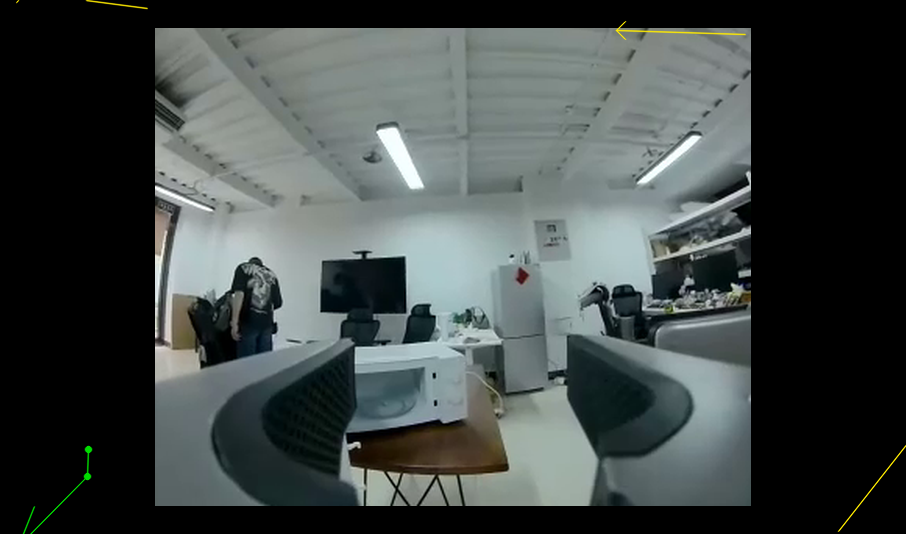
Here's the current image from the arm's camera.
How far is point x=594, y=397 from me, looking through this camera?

6.8 centimetres

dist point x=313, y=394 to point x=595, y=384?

8.7 centimetres

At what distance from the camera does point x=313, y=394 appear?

6.2 centimetres

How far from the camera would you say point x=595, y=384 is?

6.8 centimetres

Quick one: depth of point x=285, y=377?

5.3 centimetres

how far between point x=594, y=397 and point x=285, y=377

9.2 centimetres

